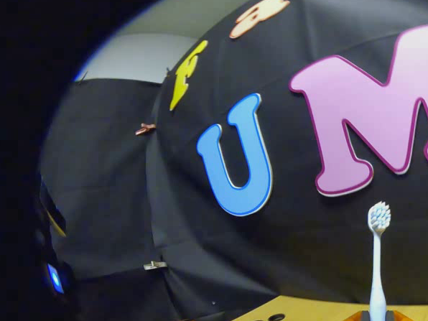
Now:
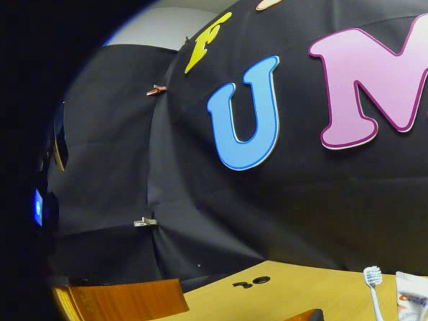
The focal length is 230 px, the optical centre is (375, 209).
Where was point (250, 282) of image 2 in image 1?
[266, 320]
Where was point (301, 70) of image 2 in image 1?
[286, 106]
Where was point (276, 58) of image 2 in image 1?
[258, 96]
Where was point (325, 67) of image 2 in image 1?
[309, 105]
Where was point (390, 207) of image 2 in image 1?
[396, 247]
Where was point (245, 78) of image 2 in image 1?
[229, 119]
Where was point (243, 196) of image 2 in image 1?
[246, 238]
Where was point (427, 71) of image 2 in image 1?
[419, 101]
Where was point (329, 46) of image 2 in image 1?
[310, 79]
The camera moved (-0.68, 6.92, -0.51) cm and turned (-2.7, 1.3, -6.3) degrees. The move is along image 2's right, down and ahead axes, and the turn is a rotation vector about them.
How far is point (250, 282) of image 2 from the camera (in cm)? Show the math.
Match in image 1: (266, 320)
Lens distortion: too large to triangulate
Depth ≈ 54.8 cm
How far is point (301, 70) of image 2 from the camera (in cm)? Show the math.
Match in image 1: (286, 106)
Lens distortion: too large to triangulate
Depth ≈ 39.5 cm
